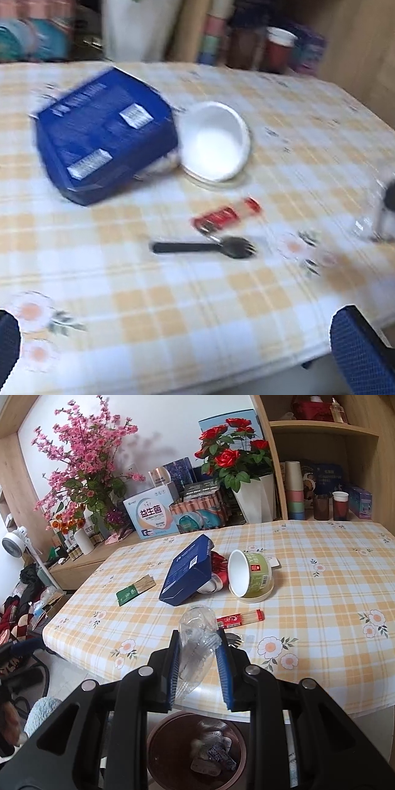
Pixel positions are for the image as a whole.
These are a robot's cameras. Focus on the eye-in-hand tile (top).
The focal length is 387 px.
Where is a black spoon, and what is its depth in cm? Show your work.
Location: (206, 249)
Edge pixels: (151, 248), (255, 248)
Size in the image = 255 − 151 = 104 px
True size ≈ 10.5 cm
Depth = focal length × true size / size in the image = 387 × 10.5 / 104 = 39.1 cm
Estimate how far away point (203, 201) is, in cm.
42.8
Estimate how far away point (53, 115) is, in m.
0.424
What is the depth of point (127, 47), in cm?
73.2
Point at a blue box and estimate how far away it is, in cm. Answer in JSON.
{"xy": [105, 135], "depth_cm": 38.6}
